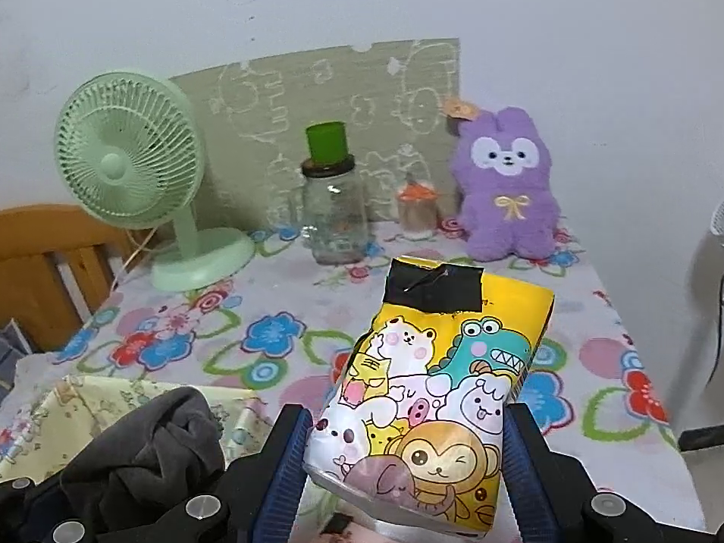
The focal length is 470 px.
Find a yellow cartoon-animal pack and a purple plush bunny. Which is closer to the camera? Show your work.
Yellow cartoon-animal pack: at (405, 436), depth ≈ 11.0 cm
Purple plush bunny: at (503, 162), depth ≈ 59.0 cm
Depths: 11.0 < 59.0
Closer: yellow cartoon-animal pack
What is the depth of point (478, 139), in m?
0.610
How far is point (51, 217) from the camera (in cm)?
72.0
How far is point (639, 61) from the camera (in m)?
0.584
